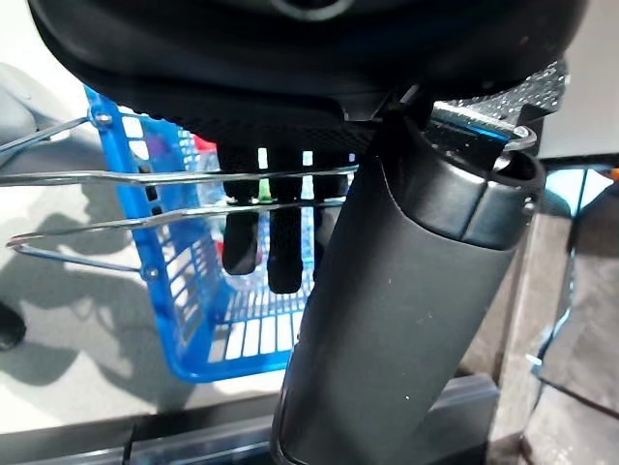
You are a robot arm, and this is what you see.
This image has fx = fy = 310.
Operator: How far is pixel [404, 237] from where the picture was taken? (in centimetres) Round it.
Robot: roughly 7 cm
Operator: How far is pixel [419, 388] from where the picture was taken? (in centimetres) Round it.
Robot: roughly 8 cm
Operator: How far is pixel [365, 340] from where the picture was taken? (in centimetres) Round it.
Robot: roughly 8 cm
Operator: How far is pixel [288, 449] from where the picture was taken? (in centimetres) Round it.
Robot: roughly 10 cm
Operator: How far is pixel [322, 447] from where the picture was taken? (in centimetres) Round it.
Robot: roughly 9 cm
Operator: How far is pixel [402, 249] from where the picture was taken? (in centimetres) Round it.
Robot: roughly 7 cm
